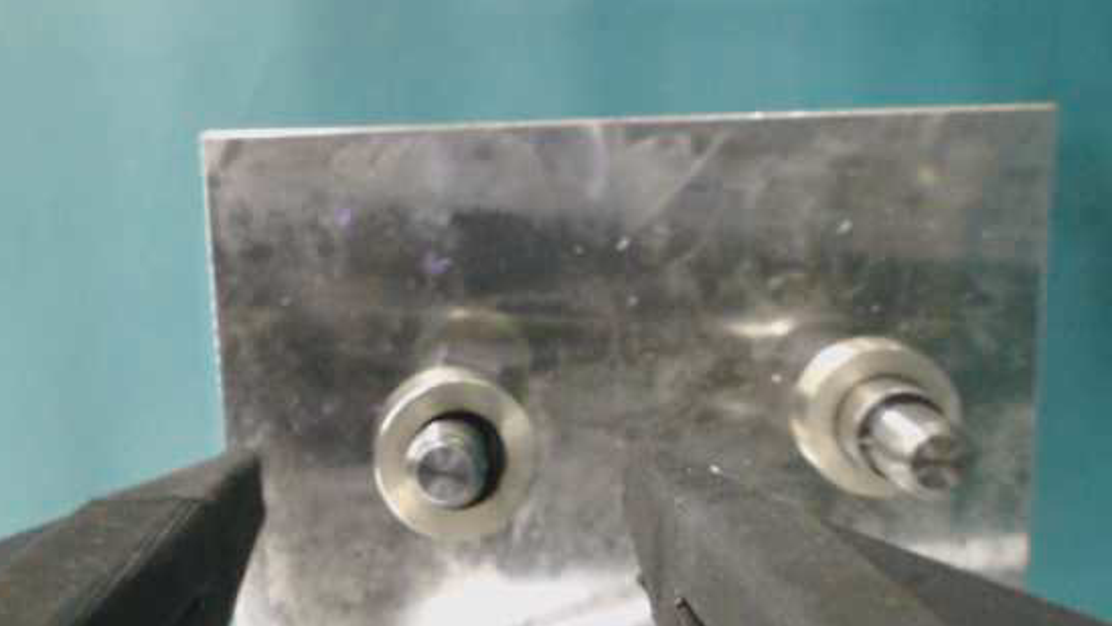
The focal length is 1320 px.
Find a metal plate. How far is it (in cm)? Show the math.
Location: (663, 264)
Opposite edges: (225, 399), (1035, 373)
Apparent span = √((1035 − 225)² + (399 − 373)²) = 810 px
Physical span ≈ 14.7 cm
Depth = focal length × physical span ÷ apparent span = 1320 × 14.7 ÷ 810 = 24.0 cm
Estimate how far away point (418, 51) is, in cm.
25.3
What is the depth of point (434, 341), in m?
0.240
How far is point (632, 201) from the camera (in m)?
0.233
